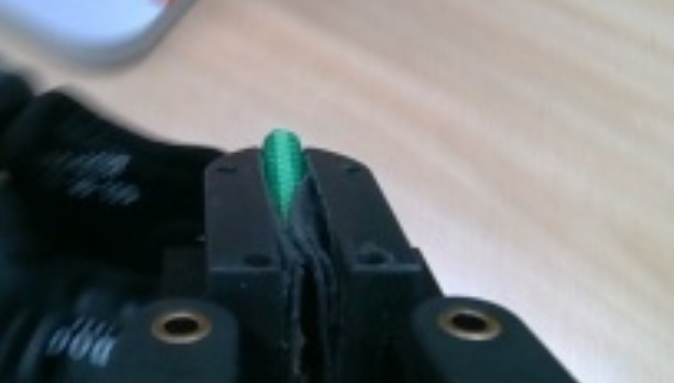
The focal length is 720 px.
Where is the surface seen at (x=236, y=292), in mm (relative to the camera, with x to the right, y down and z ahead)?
(-11, 11, 75)

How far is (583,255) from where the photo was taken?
0.241 m

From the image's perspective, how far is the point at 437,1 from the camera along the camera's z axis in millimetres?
287

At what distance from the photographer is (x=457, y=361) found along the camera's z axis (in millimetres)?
68

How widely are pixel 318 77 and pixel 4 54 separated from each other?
0.106m

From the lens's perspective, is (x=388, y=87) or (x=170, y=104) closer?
(x=170, y=104)

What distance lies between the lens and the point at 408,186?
23.6 centimetres

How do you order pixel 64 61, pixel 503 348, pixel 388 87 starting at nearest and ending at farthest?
pixel 503 348, pixel 64 61, pixel 388 87

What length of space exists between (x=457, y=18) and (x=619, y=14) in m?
0.073

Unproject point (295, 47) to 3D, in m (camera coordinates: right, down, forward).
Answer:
(-0.015, -0.051, 0.254)

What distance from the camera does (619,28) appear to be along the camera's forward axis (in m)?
0.307

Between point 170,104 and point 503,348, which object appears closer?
point 503,348

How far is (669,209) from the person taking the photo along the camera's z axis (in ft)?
0.855

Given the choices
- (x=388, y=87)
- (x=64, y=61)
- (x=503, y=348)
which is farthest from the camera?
(x=388, y=87)

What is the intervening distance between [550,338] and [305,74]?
11.3 cm

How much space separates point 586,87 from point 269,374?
0.772ft

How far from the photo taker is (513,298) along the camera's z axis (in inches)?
8.85

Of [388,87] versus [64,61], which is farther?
[388,87]

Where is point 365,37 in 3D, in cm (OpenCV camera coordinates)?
(0.9, -5.7, 26.6)

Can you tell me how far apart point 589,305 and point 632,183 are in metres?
0.055

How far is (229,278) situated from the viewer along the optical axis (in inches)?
2.96

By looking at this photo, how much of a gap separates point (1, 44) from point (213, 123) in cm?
7.5

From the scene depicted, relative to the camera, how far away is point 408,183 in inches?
9.31
